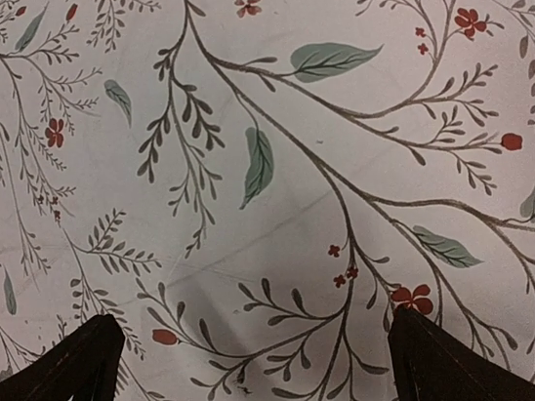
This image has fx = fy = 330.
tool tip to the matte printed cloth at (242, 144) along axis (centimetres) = 5
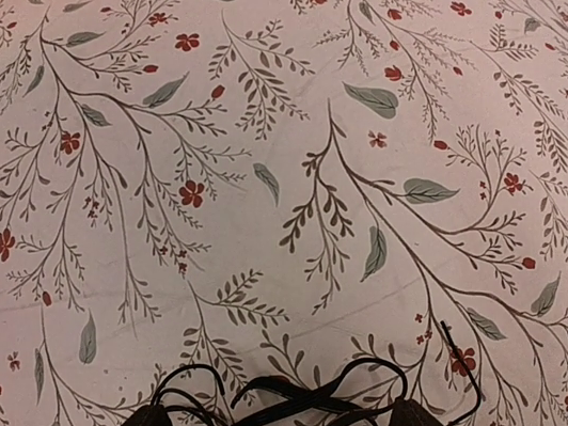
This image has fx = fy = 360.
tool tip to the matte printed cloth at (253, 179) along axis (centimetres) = 12
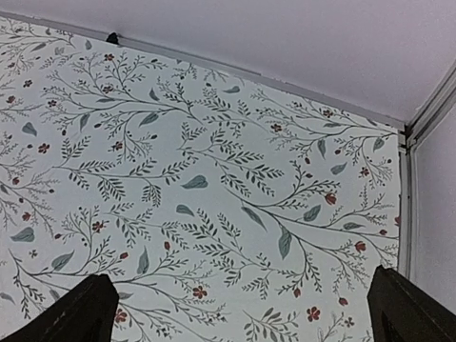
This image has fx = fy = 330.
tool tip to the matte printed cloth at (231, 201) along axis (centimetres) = 25
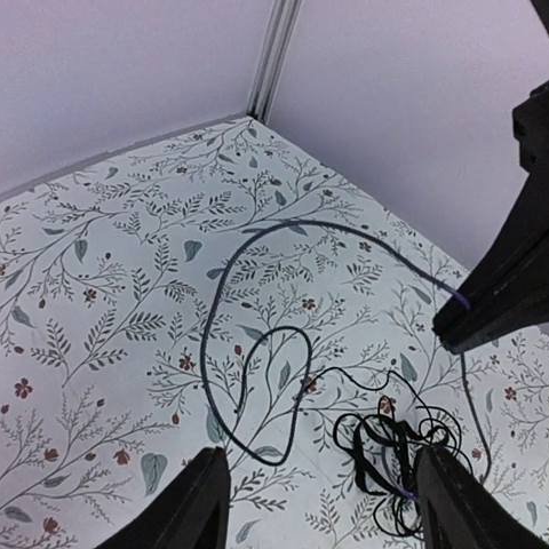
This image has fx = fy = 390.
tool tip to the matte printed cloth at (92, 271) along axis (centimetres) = 23
